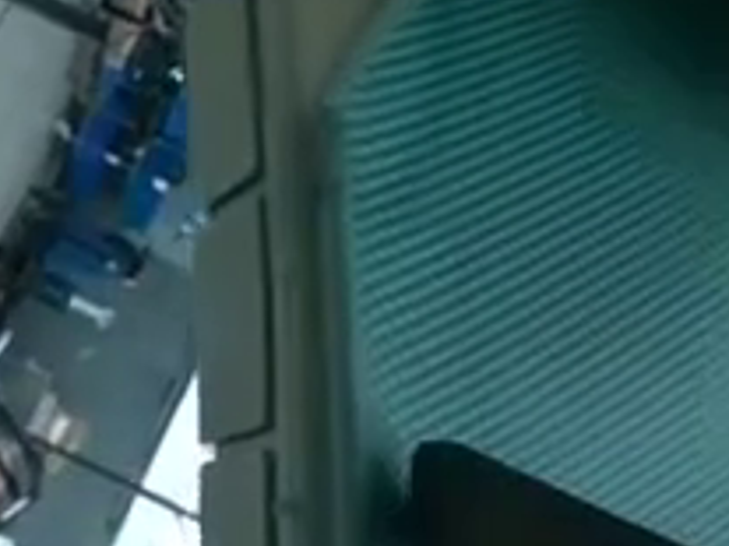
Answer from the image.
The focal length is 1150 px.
The spot at pixel (452,234) vs the spot at pixel (702,29): is the first one farther from the camera? Reply YES or NO.
NO
Which of these is closer to the viewer: the spot at pixel (723,153) or the spot at pixel (301,12)?
The nearer one is the spot at pixel (301,12).
Roughly how far is the spot at pixel (702,29) from the spot at pixel (287,364) in the actual scene (mm)?
That's roughly 84 mm.
Depth of the spot at pixel (304,170) from the viewer (mm)?
Close to 111 mm.
Tell me the distance between the camera and the spot at pixel (343,213). Use mm.
Approximately 112 mm.
Estimate the camera's range to the spot at pixel (287,364). Use mm.
109 mm, roughly.
